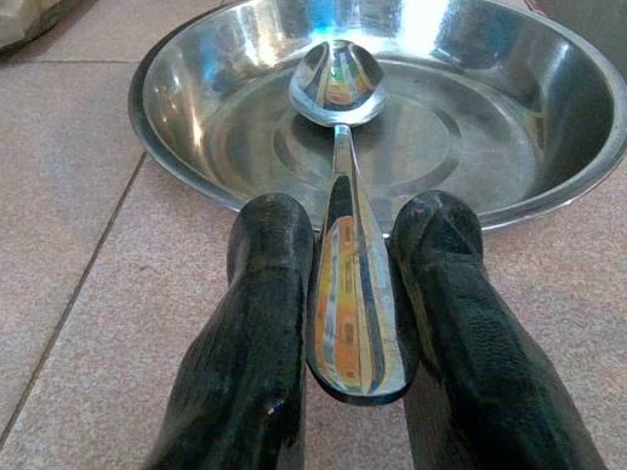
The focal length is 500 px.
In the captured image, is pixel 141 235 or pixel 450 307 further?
pixel 141 235

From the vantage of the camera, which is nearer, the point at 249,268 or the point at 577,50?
the point at 249,268

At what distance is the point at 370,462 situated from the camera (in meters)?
0.107

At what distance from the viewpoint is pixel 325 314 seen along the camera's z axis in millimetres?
83

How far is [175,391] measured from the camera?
0.062m

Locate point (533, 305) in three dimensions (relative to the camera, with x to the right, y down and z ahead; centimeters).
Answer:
(6.1, 2.0, 13.6)

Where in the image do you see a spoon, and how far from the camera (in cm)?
(341,142), 18.2 cm

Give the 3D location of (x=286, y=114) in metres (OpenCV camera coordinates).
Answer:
(-0.011, -0.052, 0.207)

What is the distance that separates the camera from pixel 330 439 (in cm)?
11.1

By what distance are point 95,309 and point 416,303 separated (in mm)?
100

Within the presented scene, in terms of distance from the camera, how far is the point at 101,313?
0.138m

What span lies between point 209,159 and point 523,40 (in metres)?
0.136

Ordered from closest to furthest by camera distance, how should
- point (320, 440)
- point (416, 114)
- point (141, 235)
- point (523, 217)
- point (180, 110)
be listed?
point (320, 440) → point (523, 217) → point (141, 235) → point (180, 110) → point (416, 114)

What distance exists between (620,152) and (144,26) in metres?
0.243

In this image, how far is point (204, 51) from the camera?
0.646ft

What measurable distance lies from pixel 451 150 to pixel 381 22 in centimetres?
7.6

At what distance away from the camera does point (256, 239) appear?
0.089 metres

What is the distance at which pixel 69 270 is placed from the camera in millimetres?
149
